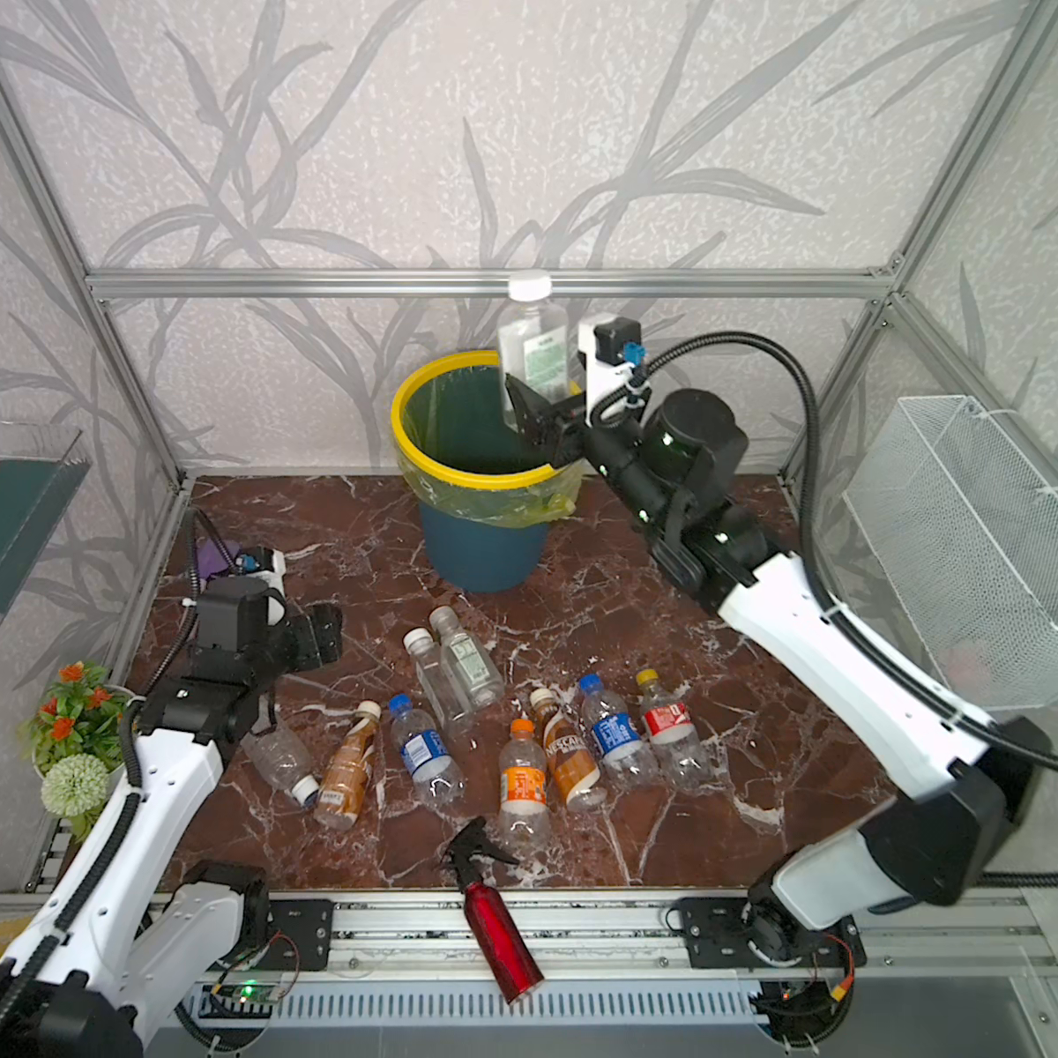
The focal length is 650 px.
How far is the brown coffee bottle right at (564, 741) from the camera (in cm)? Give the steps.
Edges: (542, 688), (587, 794)
Actual size: about 16.2 cm
Size in pixels = sqrt((587 - 542)^2 + (794 - 688)^2) = 115 px
Distance = focal length * actual size / size in pixels = 650 * 16.2 / 115 = 91.6 cm
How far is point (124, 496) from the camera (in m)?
1.126
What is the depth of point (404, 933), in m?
0.765
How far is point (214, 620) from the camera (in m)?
0.592
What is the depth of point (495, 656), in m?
0.995
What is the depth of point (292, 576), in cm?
109.6
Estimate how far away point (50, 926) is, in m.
0.411
